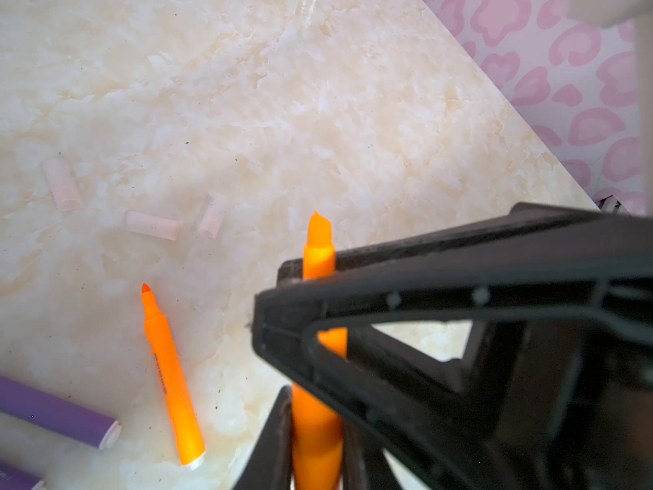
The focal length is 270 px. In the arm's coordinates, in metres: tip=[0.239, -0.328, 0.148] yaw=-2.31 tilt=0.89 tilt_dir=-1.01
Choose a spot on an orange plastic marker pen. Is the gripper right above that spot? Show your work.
Orange plastic marker pen: at (191, 446)
Where the gripper would land: (313, 403)
Error right in the picture ≈ -0.043 m
Error up in the picture ≈ -0.036 m
Picture right, in the arm's axes = (cos(yaw), sin(yaw)) = (cos(-2.31), sin(-2.31)) = (-0.674, -0.739)
Picture up, in the arm's axes = (-sin(yaw), cos(yaw)) = (0.739, -0.674)
Move = error right × picture right + error up × picture up = -0.043 × (-0.674, -0.739) + (-0.036) × (0.739, -0.674) = (0.002, 0.056) m
New position = tip + move = (0.239, -0.328) + (0.002, 0.056) = (0.241, -0.272) m
Distance to move = √(0.002² + 0.056²) = 0.056 m
Lined up (within 0.02 m)? 0.056 ≥ 0.02, so no
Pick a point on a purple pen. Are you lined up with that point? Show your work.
Purple pen: at (44, 404)
Where the gripper would land: (313, 403)
Error right in the picture ≈ -0.132 m
Error up in the picture ≈ -0.008 m
Picture right, in the arm's axes = (cos(yaw), sin(yaw)) = (cos(-2.31), sin(-2.31)) = (-0.674, -0.739)
Picture up, in the arm's axes = (-sin(yaw), cos(yaw)) = (0.739, -0.674)
Move = error right × picture right + error up × picture up = -0.132 × (-0.674, -0.739) + (-0.008) × (0.739, -0.674) = (0.083, 0.103) m
New position = tip + move = (0.239, -0.328) + (0.083, 0.103) = (0.322, -0.225) m
Distance to move = √(0.083² + 0.103²) = 0.132 m
Lined up (within 0.02 m)? 0.132 ≥ 0.02, so no
